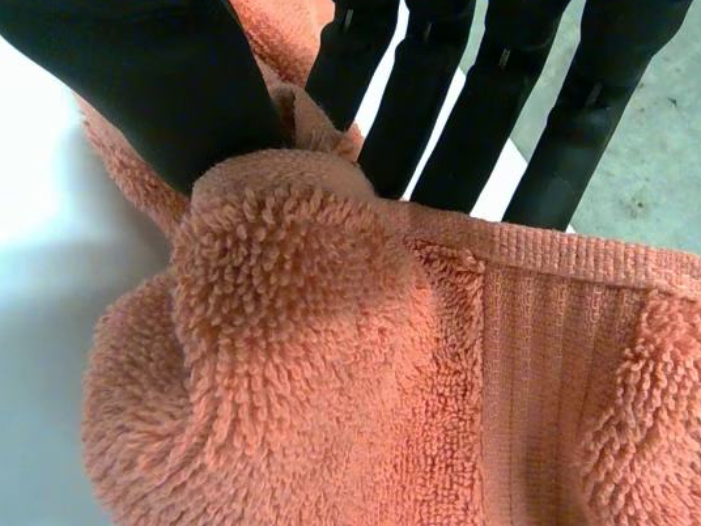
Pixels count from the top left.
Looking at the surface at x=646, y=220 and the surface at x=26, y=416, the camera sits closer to the surface at x=26, y=416.
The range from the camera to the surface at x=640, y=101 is 22.3 inches.
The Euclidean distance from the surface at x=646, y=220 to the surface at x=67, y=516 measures 24.5 inches.
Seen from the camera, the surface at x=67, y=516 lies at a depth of 4.7 inches.
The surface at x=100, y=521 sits 4.9 inches from the camera.
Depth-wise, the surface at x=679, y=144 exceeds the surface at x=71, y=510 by 16.9 inches.
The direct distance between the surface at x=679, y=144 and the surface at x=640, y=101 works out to 2.6 inches.
